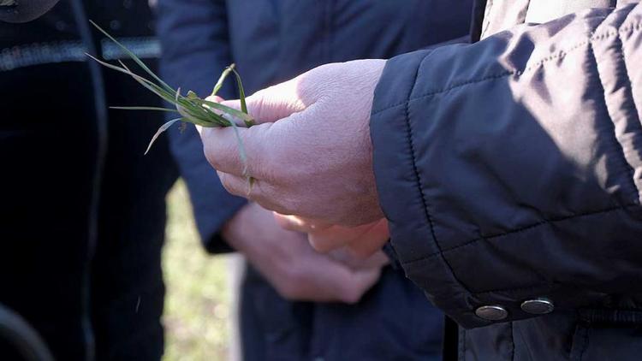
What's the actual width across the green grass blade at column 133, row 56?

0.3cm

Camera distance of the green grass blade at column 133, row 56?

68.1cm

